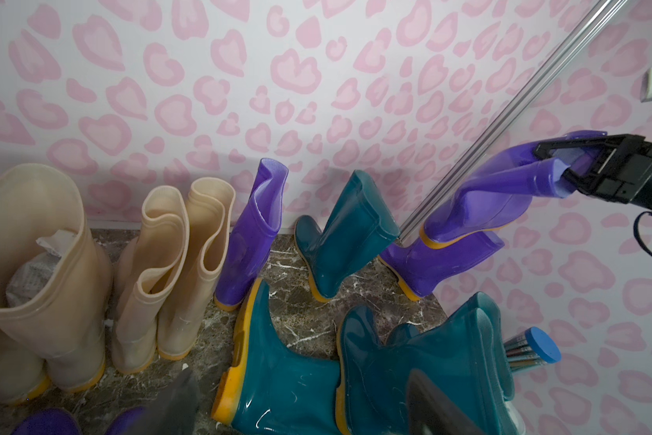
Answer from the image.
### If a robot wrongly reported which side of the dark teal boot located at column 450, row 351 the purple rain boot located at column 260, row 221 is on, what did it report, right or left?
right

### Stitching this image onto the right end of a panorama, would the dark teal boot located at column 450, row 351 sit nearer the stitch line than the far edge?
no

